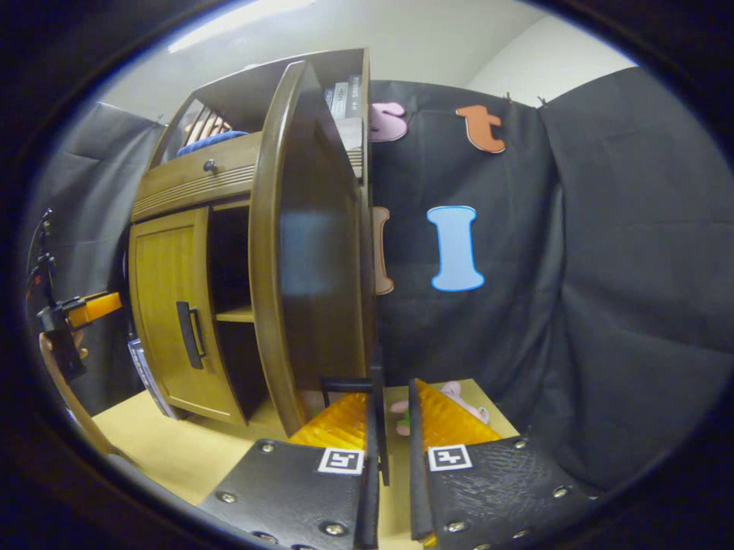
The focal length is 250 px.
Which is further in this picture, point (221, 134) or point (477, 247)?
point (477, 247)

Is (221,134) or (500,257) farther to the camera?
(500,257)

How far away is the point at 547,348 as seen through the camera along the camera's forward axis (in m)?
0.766

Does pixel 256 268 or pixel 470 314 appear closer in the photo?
pixel 256 268

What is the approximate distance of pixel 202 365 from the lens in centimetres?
36.7

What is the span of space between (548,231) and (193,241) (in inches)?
43.27

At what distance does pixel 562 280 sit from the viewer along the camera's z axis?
0.736 metres

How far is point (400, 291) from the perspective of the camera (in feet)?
2.592

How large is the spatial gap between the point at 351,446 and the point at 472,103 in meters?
1.255

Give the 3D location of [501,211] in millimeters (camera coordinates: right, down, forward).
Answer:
(481, -264, 762)

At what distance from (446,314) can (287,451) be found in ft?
2.577

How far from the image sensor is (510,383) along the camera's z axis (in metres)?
0.787

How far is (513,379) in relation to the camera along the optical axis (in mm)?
787

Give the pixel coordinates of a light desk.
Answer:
(160, 450)

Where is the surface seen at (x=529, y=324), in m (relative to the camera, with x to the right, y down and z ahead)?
(0.615, 0.213, 0.768)

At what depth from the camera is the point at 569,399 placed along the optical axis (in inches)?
23.74

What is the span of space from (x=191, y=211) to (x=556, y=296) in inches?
45.59

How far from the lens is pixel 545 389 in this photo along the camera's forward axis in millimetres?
742

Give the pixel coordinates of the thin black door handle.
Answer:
(378, 412)
